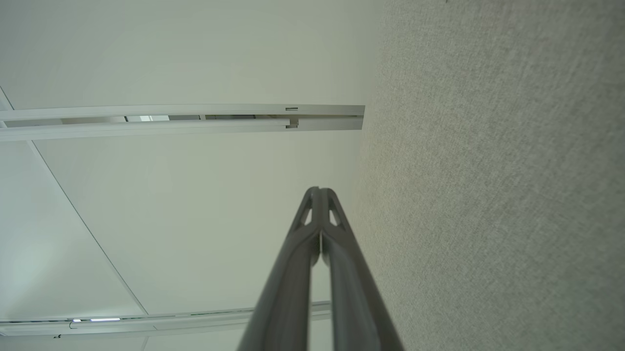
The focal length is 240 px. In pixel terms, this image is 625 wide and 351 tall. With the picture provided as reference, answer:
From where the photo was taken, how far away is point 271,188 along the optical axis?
0.588m

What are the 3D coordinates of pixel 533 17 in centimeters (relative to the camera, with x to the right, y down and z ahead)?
(11.8, -8.3, 11.9)

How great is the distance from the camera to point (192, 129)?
49.8 cm

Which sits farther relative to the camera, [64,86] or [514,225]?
[64,86]

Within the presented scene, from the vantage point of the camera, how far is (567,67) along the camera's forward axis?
0.105 meters

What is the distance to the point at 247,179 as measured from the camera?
570 mm

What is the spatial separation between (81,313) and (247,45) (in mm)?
1056

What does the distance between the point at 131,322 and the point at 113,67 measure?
0.860 metres

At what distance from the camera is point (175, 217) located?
61.6cm

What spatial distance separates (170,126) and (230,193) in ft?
0.648

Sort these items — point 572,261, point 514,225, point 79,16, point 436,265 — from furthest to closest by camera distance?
1. point 79,16
2. point 436,265
3. point 514,225
4. point 572,261

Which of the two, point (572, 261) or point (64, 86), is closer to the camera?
point (572, 261)

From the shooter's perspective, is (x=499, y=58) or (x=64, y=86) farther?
(x=64, y=86)

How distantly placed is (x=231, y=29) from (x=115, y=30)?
201 mm

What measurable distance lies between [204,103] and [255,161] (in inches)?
6.19

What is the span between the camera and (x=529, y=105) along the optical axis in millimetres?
125

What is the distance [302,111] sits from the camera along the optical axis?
492 millimetres

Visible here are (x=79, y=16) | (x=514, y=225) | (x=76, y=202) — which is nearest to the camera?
(x=514, y=225)

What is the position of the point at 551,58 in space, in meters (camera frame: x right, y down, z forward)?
(0.119, -0.057, 0.112)

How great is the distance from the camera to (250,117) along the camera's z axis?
1.616 ft

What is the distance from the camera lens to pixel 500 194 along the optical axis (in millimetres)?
144

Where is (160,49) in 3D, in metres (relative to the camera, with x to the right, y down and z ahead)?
(-0.272, -0.226, 0.427)

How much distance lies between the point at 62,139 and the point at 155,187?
8.10 inches
